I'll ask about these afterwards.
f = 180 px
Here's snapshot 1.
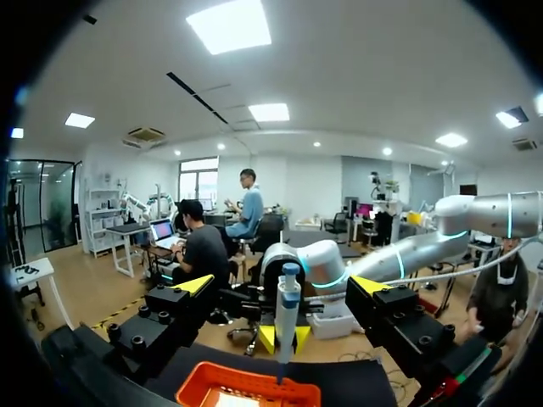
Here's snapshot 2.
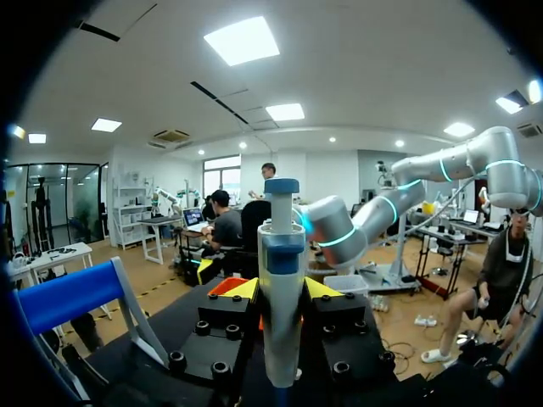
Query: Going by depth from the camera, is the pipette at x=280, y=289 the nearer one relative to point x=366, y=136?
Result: Yep
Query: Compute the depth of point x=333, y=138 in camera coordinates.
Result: ~4.05 meters
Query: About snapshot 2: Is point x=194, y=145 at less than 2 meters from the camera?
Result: Nope
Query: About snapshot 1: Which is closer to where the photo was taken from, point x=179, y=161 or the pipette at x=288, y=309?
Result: The pipette at x=288, y=309
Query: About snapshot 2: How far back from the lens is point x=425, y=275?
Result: ~1.87 meters
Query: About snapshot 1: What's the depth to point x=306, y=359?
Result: ~1.07 meters
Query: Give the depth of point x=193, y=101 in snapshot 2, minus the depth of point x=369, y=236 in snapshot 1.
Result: -1.65 meters
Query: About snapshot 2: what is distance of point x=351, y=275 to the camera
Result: ~1.70 meters
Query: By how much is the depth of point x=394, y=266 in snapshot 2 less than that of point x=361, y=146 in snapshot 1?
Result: 1.88 meters
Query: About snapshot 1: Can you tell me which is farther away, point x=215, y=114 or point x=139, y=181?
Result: Point x=139, y=181
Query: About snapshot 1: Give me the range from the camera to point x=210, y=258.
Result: ~1.41 meters
